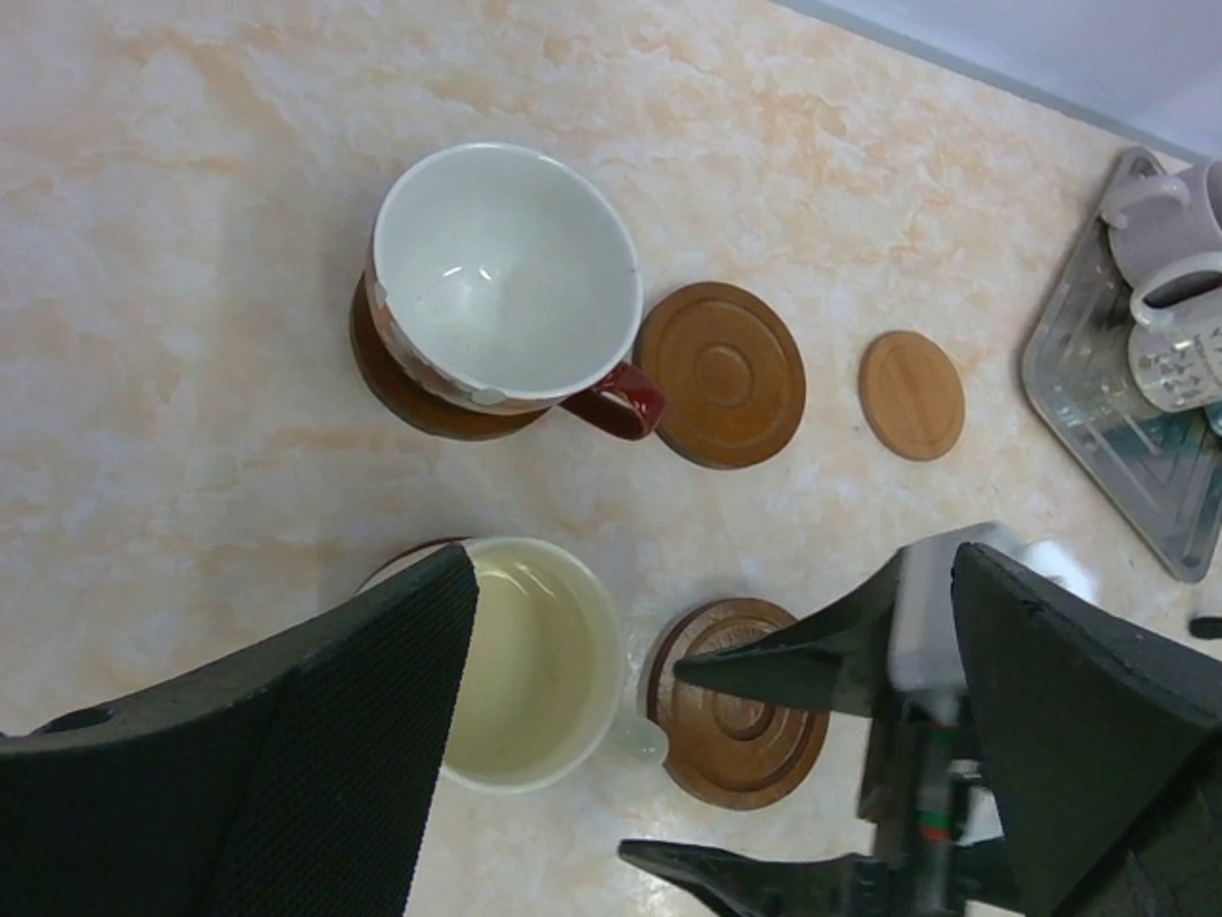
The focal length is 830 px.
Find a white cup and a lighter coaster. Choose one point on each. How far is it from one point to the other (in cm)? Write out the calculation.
White cup: at (501, 279), depth ≈ 40.3 cm
Lighter coaster: at (911, 398), depth ≈ 55.4 cm
Difference across the image ≈ 24.2 cm
Depth difference = 55.4 - 40.3 = 15.1 cm
Straight-line distance = sqrt(difference across the image^2 + depth difference^2) = sqrt(24.2^2 + 15.1^2) = 28.5 cm
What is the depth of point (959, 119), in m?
0.65
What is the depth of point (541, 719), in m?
0.35
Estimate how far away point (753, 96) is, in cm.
54.3
